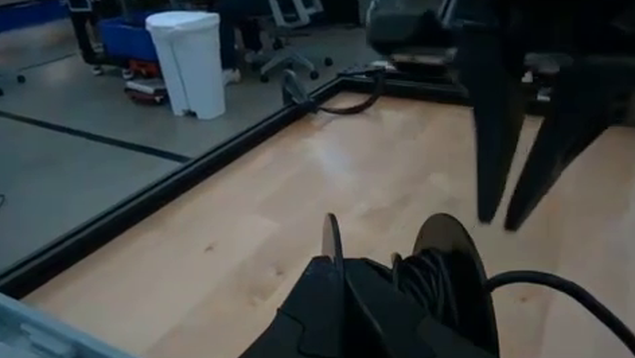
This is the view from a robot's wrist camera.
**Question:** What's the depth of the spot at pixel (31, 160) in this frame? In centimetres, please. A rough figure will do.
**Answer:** Approx. 248 centimetres.

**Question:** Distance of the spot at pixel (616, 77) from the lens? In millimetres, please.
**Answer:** Approx. 179 millimetres.

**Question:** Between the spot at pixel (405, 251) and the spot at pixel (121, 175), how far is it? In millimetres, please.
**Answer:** Approx. 2205 millimetres.

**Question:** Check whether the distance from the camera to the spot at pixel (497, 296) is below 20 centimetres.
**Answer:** No.

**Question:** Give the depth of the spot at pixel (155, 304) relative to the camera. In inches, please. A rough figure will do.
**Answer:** Approx. 12 inches.

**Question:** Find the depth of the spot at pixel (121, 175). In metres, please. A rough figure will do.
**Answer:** Approx. 2.26 metres.

